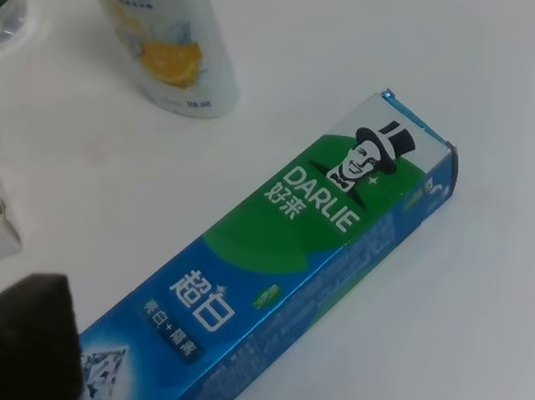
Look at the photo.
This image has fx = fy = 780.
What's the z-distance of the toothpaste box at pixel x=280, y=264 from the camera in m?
0.368 metres
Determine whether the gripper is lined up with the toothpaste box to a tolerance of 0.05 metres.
no
